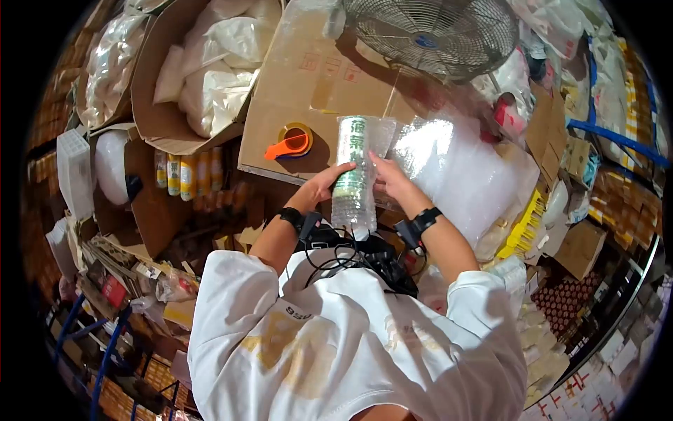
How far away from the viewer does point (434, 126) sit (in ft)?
2.067

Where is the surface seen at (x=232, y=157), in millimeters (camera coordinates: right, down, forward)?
(-637, -314, 999)

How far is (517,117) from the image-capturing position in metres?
0.652

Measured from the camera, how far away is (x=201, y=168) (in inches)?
32.94

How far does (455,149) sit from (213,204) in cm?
140.2

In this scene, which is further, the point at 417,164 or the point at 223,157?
the point at 223,157

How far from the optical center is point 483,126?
26.43 inches

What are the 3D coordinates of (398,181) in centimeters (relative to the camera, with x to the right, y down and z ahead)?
(10.8, -7.9, 48.1)

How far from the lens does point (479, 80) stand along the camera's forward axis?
1.993ft

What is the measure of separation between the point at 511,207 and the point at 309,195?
32.09 inches

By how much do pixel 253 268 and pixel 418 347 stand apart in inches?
11.58

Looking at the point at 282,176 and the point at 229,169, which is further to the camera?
the point at 229,169

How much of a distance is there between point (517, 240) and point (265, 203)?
61.83 inches

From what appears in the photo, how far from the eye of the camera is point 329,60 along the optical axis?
565mm

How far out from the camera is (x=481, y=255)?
0.908 metres

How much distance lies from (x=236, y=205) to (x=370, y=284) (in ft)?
4.338

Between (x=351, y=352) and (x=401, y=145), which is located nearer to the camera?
(x=351, y=352)

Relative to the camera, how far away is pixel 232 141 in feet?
3.088

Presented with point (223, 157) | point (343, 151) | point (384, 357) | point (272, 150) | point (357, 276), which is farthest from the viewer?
point (223, 157)

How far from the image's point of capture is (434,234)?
1.367ft

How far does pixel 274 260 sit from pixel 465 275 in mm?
377

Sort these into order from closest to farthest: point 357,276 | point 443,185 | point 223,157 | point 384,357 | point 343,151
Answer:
point 384,357
point 357,276
point 343,151
point 443,185
point 223,157

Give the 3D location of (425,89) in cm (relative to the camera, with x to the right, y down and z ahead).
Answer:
(26.5, -45.7, 64.4)
